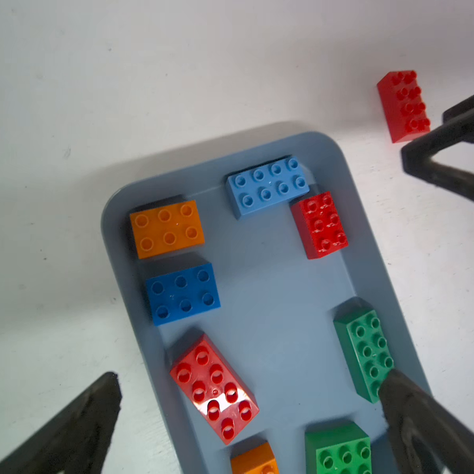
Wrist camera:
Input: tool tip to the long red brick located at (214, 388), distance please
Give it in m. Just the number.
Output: 0.112
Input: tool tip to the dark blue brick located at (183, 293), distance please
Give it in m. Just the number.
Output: 0.111
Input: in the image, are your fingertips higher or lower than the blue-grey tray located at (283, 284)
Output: lower
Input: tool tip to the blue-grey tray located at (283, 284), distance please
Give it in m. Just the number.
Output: 0.141
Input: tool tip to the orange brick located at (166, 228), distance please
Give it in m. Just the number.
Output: 0.131
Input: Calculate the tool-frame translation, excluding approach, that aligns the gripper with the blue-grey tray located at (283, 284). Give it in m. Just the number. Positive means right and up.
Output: [0.026, -0.055]
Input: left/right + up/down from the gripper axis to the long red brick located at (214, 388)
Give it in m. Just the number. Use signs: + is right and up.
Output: [-0.028, -0.090]
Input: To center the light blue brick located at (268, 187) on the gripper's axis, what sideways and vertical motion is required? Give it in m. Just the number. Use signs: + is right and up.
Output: [0.012, 0.020]
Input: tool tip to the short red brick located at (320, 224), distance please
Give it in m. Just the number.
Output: 0.154
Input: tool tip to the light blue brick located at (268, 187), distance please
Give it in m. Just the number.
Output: 0.151
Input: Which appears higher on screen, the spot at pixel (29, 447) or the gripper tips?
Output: the gripper tips
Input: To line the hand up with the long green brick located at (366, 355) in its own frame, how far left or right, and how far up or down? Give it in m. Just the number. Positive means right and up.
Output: [0.093, -0.095]
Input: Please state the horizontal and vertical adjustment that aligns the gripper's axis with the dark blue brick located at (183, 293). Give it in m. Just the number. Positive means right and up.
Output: [-0.051, -0.036]
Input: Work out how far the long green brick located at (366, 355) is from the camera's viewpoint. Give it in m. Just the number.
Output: 0.219
